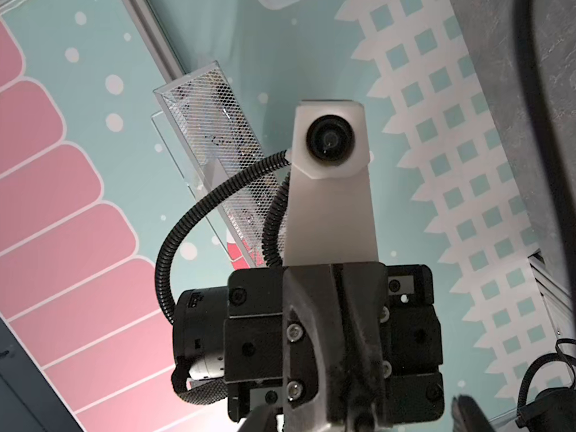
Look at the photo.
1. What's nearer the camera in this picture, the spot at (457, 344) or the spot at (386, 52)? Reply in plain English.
The spot at (386, 52) is nearer the lens.
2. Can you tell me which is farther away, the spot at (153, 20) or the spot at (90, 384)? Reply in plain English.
the spot at (90, 384)
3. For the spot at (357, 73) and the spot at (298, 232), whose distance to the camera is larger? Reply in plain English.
The spot at (357, 73) is the farther one.
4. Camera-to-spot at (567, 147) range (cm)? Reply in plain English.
Its depth is about 34.8 cm.
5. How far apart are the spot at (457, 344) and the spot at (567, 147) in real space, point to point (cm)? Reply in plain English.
Just about 46.0 cm.
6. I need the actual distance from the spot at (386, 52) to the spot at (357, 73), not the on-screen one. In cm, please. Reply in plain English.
Somewhere around 5.4 cm.
